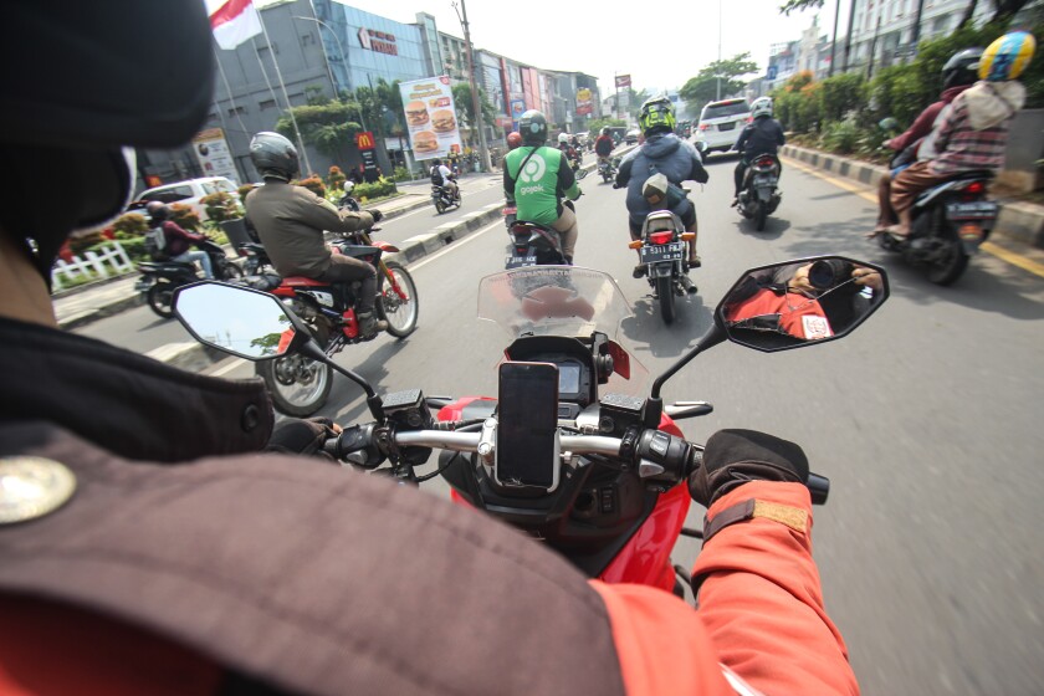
what is distance between the black glove at (745,464) and the motorcycle handlebar at (582,448)
Answer in inches. Round it. 7 inches
So how far away from us is the mirror housing at (801,302) in this picture, in inches? Round it. 28 inches
More than 10 inches between the camera and the motorcycle handlebar at (582,448)? (yes/no) yes
